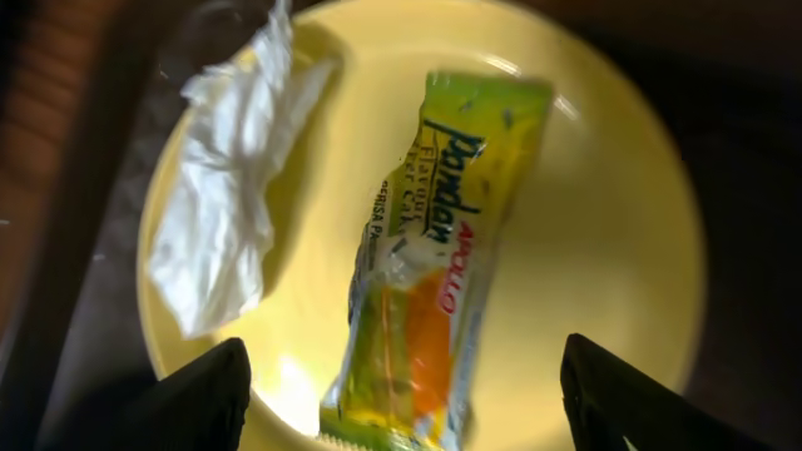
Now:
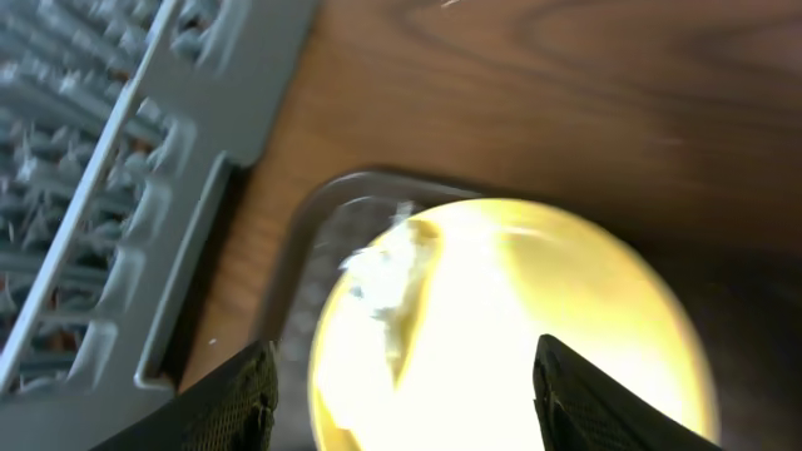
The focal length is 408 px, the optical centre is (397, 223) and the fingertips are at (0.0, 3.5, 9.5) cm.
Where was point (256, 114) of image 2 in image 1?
out of view
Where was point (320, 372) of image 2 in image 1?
[153, 265]
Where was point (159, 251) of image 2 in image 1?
out of view
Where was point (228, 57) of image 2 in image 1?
out of view
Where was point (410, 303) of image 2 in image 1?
[286, 157]
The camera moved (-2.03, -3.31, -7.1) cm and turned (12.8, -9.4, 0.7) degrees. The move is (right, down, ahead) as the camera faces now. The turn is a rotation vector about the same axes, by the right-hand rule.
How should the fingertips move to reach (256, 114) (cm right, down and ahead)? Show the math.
Match in image 1: out of view, so can't triangulate
Depth by eye ≈ 28.1 cm
Right of the camera = (x − centre x) × depth ÷ focal length = (256 − 397) × 28.1 ÷ 408 = -9.7 cm
Down from the camera = (y − centre y) × depth ÷ focal length = (114 − 223) × 28.1 ÷ 408 = -7.5 cm
From the fingertips = (right, down, depth) − fingertips = (-9.7, -7.5, 28.1) − (0.0, 3.5, 9.5) = (-9.7, -11.0, 18.6) cm
Would closing now pinch that exact spot? no
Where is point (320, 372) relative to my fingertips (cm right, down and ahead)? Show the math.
Match in image 1: (153, 265)
Lens distortion: small
Corrected for the turn = (153, 265) rotated by (-12.8, 9.4, -0.7) degrees = (229, 356)
Parallax in x = 229 − 320 = -91 px
Pixels from centre = 229 − 397 = -168 px
Depth = (focal length × move right − pixels from centre × move ahead) ÷ parallax = (408 × (-2.03) − (-168) × (-7.1)) ÷ (-91) = (-828.24 − 1192.8) ÷ (-91) = -2021.04 ÷ (-91) = 22.2 cm
Right of the camera = (x − centre x) × depth ÷ focal length = (320 − 397) × 22.2 ÷ 408 = -4.2 cm
Down from the camera = (y − centre y) × depth ÷ focal length = (372 − 223) × 22.2 ÷ 408 = 8.1 cm
From the fingertips = (right, down, depth) − fingertips = (-4.2, 8.1, 22.2) − (0.0, 3.5, 9.5) = (-4.2, 4.6, 12.7) cm
Would closing now pinch that exact spot? no
